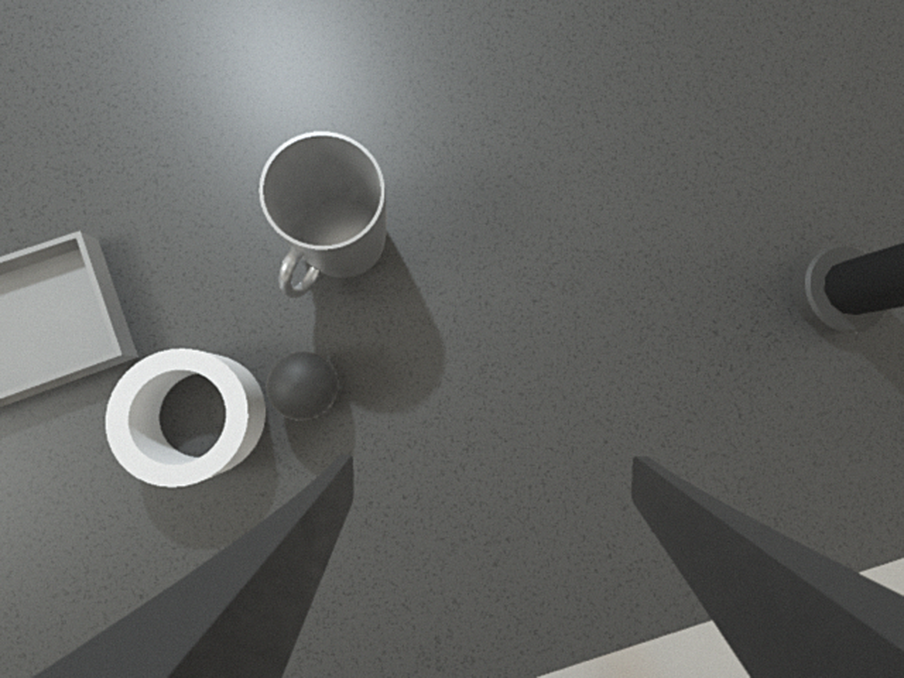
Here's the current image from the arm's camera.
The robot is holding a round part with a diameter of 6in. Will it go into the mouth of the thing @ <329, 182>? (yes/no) no
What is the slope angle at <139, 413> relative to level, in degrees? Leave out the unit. 90
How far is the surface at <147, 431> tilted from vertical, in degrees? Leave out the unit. 0
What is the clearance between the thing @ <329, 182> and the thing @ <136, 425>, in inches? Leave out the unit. 3
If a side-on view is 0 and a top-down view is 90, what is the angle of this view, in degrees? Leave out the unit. 82
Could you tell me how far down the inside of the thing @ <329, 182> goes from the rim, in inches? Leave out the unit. 4
